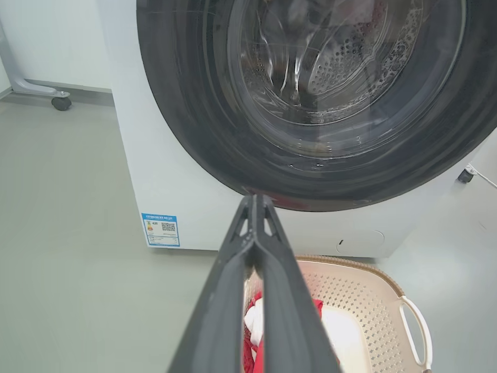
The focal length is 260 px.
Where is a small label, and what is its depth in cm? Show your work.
Position in the image: (159, 223)
Edges: (144, 229), (177, 230)
Apparent size = √((177 - 144)² + (230 - 229)²) = 33 px
Actual size ≈ 7.0 cm
Distance from the camera = focal length × actual size / apparent size = 260 × 7.0 / 33 = 55.2 cm
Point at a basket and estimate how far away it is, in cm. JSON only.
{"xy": [360, 294], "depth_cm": 52.3}
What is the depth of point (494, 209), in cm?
99.9
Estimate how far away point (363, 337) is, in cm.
50.9
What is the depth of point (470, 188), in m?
1.080
